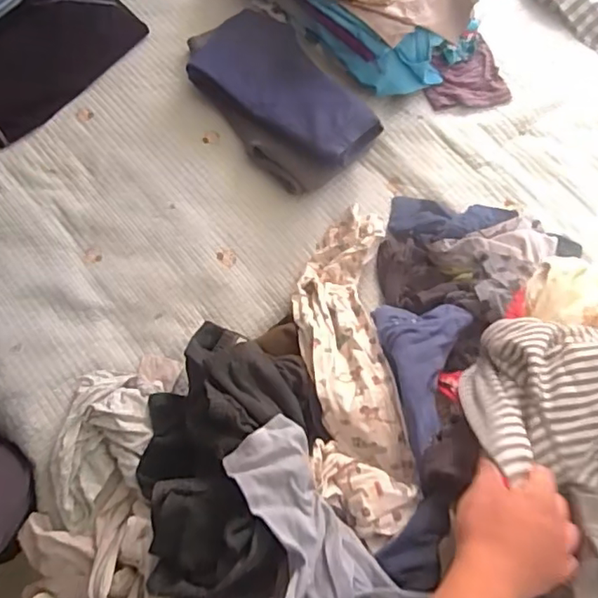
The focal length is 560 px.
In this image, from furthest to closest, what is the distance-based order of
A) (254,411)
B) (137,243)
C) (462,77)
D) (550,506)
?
1. (462,77)
2. (137,243)
3. (254,411)
4. (550,506)

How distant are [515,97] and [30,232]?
3.136ft

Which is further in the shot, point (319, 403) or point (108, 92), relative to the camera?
point (108, 92)

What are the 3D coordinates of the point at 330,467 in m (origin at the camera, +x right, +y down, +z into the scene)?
(0.039, 0.214, 0.777)

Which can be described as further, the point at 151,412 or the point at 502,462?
the point at 151,412

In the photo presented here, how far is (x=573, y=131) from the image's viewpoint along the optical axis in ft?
3.535

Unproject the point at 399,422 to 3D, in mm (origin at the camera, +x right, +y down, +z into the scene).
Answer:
(132, 160, 798)

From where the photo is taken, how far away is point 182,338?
0.953 metres

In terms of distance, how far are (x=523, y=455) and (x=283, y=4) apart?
3.004 ft

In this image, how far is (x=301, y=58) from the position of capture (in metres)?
0.980

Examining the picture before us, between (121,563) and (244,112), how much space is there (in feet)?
2.379

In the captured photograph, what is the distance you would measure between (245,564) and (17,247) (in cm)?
64.5

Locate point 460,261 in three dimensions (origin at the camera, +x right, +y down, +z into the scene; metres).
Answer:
(0.256, -0.064, 0.921)

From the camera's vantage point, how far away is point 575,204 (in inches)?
41.11

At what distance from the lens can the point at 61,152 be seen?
1.017m

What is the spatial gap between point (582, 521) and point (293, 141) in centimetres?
65.4

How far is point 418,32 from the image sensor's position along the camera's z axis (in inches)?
38.57

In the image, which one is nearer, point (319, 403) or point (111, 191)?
point (319, 403)

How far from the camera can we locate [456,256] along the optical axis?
36.41 inches

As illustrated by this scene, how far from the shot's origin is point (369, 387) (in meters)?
0.801

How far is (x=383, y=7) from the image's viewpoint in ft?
3.097

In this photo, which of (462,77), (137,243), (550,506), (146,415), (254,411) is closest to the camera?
(550,506)

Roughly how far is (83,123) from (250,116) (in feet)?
1.127
